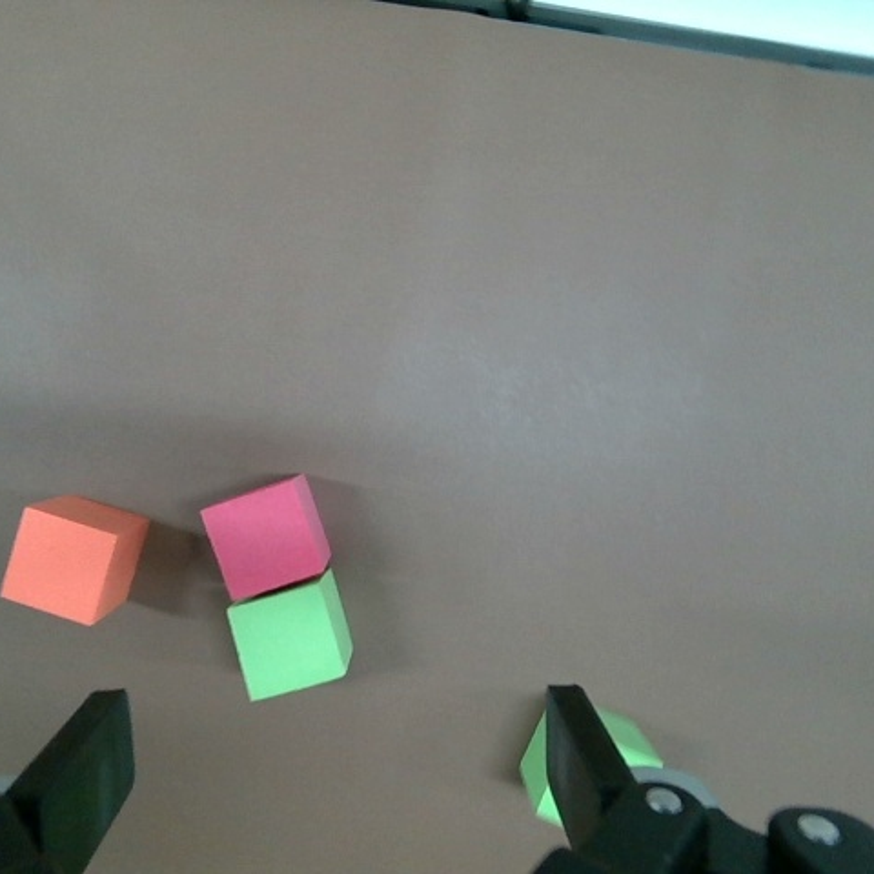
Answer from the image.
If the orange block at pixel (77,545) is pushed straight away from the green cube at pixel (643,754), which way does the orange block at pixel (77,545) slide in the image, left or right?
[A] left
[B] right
[A]
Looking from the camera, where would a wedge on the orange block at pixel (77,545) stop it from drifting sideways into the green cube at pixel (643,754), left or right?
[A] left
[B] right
[B]
